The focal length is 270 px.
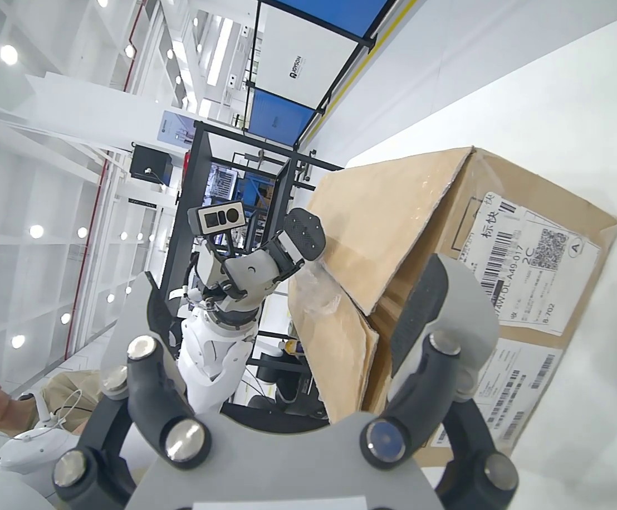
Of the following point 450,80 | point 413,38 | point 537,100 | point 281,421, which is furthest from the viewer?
point 413,38

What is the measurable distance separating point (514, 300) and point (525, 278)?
0.057 feet

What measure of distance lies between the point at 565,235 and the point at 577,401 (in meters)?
0.131

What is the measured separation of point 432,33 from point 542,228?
6.761 ft

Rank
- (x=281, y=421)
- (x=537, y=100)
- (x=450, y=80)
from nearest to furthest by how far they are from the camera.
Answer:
(x=537, y=100), (x=281, y=421), (x=450, y=80)

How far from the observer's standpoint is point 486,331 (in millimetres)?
75

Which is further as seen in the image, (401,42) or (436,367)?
(401,42)

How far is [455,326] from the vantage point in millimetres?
74

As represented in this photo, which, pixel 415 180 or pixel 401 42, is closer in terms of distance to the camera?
pixel 415 180

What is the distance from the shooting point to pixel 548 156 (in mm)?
254

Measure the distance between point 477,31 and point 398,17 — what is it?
1.228 meters

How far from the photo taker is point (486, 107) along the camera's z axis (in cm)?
34.3

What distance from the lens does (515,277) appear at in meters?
0.184

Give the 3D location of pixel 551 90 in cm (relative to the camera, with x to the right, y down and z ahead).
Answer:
(25.2, -16.9, 25.7)

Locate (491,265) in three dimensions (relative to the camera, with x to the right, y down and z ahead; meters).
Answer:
(0.119, 0.008, 0.177)

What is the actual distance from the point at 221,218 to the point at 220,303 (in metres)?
0.108

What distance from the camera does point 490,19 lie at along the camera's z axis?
115.3 centimetres

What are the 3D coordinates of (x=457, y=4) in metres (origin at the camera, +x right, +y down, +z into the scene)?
(0.858, -1.425, 1.392)

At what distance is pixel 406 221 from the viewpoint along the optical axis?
0.184 meters

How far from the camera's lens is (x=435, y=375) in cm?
6.8

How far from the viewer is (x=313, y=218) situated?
11.47 inches

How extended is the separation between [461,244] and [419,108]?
1.751 meters

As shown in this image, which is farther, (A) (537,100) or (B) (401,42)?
(B) (401,42)
